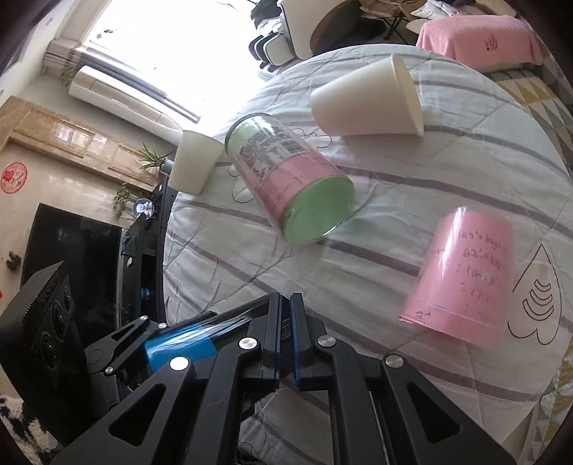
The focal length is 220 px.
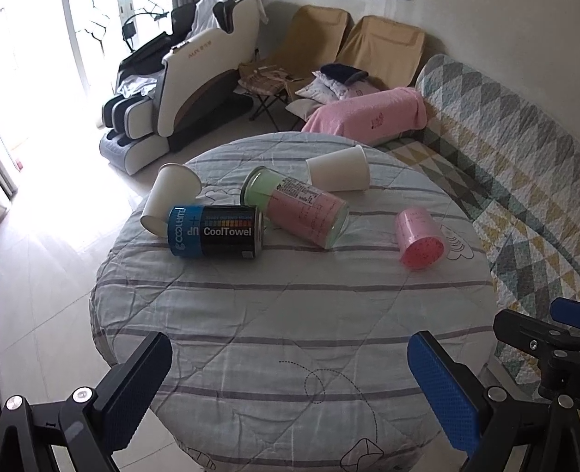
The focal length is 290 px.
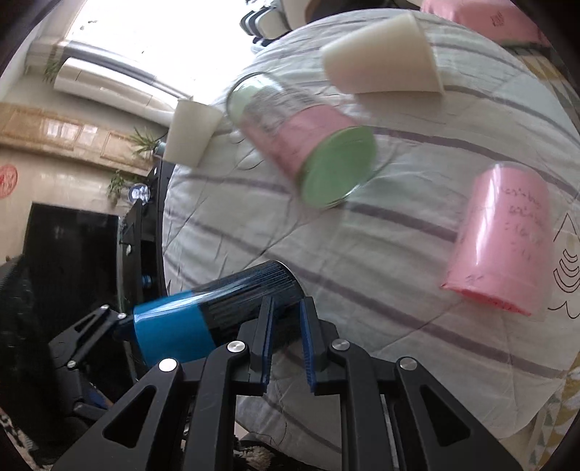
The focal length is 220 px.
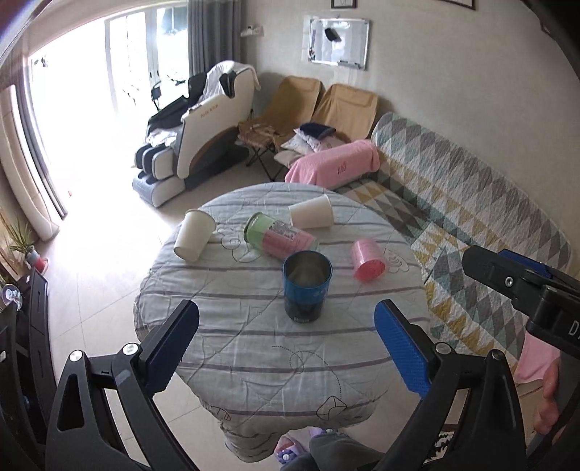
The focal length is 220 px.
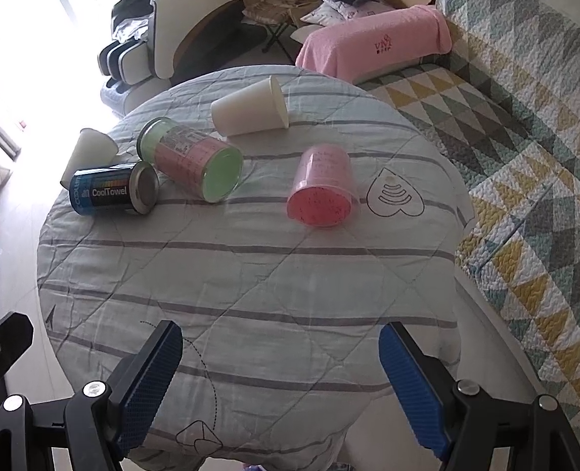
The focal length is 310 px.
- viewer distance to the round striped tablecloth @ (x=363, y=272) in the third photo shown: 14.9 cm
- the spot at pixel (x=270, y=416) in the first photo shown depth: 16.8 cm
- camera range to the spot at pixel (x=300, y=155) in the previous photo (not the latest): 149.1 cm
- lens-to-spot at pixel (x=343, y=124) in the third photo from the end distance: 10.9 cm
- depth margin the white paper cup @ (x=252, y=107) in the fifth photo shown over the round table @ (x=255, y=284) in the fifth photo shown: 5.9 cm
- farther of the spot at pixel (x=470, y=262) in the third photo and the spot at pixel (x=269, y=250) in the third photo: the spot at pixel (x=269, y=250) in the third photo
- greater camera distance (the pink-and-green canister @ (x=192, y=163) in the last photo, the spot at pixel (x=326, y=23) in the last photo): the spot at pixel (x=326, y=23) in the last photo
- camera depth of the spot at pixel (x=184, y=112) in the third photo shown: 22.4 cm
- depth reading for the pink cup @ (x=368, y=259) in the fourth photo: 37.1 cm
